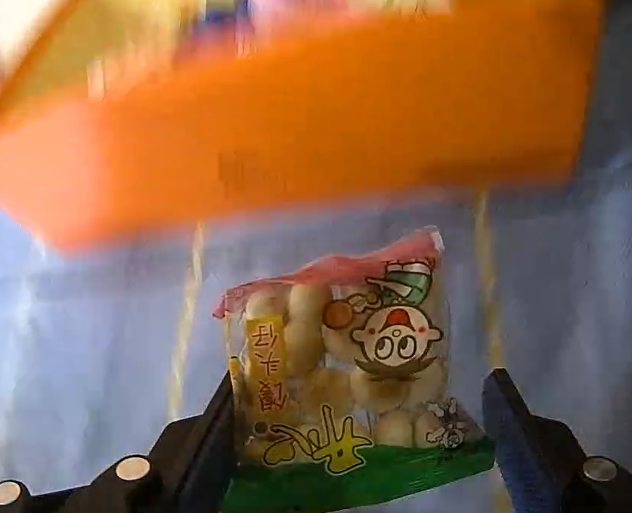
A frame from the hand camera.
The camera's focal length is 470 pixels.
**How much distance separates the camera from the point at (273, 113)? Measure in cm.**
18.2

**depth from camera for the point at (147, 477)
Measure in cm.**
7.3

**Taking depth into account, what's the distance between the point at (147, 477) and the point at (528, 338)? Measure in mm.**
175

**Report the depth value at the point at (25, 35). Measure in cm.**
42.8

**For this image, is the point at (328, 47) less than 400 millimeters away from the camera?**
Yes

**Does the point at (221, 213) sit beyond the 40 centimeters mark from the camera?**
No

